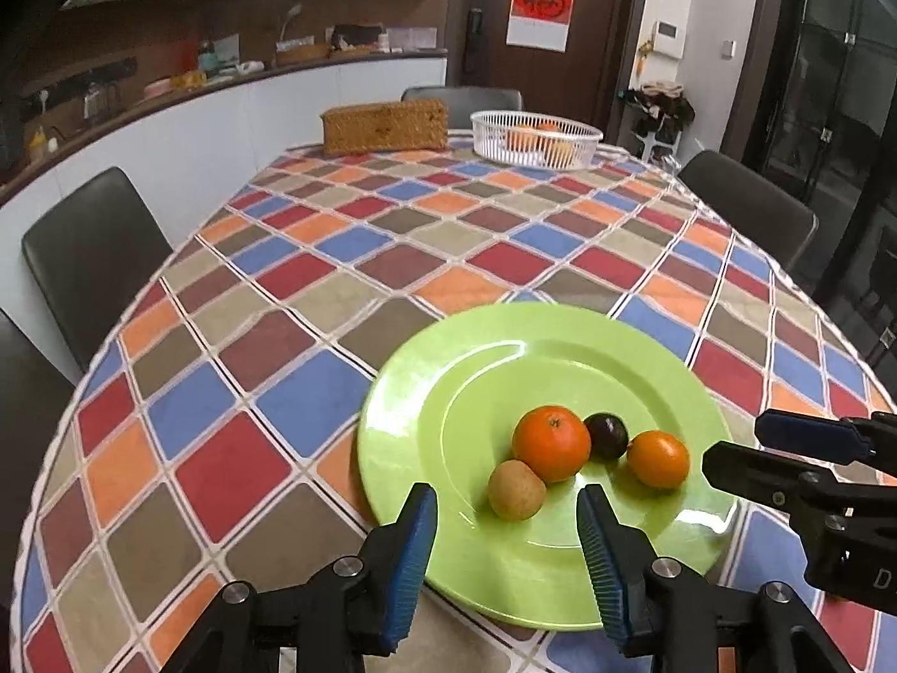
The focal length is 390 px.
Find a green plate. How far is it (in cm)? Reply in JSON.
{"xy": [445, 405], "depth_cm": 23.0}
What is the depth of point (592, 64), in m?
1.604
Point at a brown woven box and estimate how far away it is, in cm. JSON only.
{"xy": [395, 125], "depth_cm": 61.2}
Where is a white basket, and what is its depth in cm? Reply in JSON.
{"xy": [505, 137], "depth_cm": 59.2}
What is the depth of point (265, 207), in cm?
44.8
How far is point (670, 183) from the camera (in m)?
0.696
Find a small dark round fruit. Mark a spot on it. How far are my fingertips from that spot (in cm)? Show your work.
Where the fingertips would meet: pixel (505, 496), depth: about 13.1 cm
Small dark round fruit: pixel (608, 434), depth: about 20.7 cm
Ahead = object depth - fingertip depth = 20.7 - 13.1 = 7.6 cm
Right of the fingertips: about 5.5 cm
Down from the fingertips: about -1.3 cm
Straight-line distance = sqrt(ahead^2 + right^2 + down^2) = sqrt(7.6^2 + 5.5^2 + (-1.3)^2) = 9.5 cm
